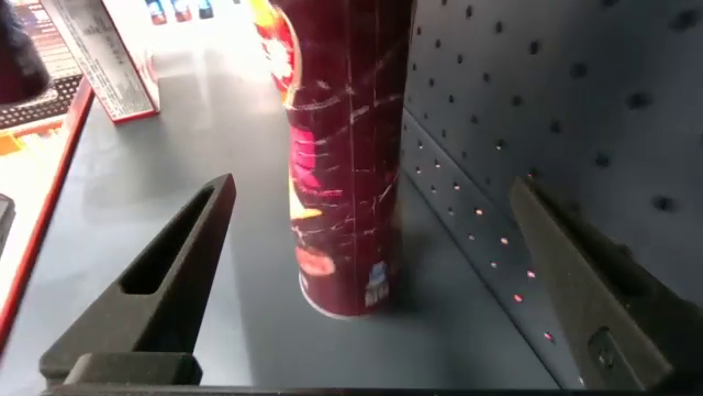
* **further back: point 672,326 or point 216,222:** point 216,222
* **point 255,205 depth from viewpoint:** 30.6 cm
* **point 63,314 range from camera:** 23.5 cm
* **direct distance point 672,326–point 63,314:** 30.4 cm
